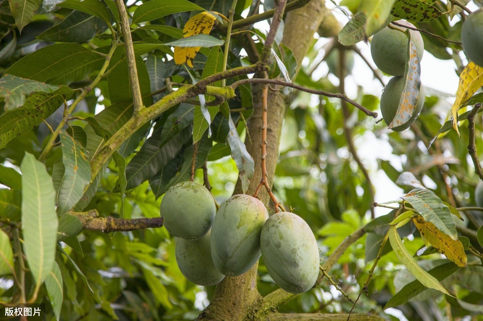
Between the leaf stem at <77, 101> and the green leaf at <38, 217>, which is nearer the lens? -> The green leaf, I think.
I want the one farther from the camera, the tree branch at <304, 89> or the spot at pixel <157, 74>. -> My answer is the spot at pixel <157, 74>.
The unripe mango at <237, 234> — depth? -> The camera is 100.5 cm from the unripe mango at <237, 234>.
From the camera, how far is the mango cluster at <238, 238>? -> Somewhere near 100.5 cm.
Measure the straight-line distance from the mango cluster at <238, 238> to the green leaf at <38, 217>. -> About 34.0 cm, straight-line.
